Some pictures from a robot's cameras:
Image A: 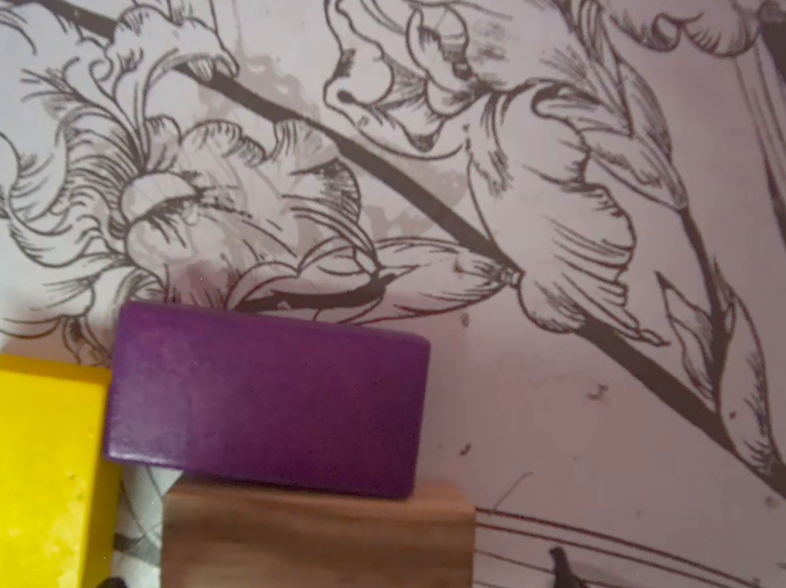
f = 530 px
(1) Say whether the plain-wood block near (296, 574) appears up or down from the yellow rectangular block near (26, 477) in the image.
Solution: Down
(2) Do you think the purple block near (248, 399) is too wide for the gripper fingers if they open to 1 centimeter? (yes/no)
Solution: Yes
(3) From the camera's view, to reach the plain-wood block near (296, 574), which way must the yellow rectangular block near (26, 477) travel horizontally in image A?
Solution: Right
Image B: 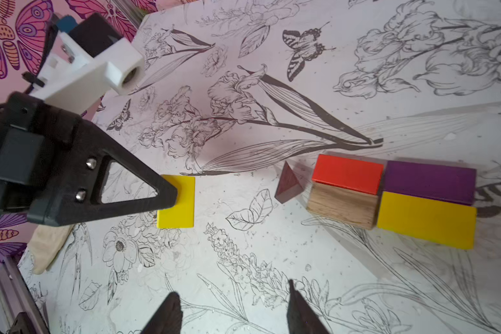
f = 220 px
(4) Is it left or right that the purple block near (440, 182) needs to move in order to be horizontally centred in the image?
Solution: Left
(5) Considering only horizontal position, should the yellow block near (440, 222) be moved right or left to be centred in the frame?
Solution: Left
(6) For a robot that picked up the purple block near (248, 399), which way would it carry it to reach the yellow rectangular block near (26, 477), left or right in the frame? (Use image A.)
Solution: Left
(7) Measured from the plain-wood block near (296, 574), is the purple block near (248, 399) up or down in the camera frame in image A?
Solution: Up
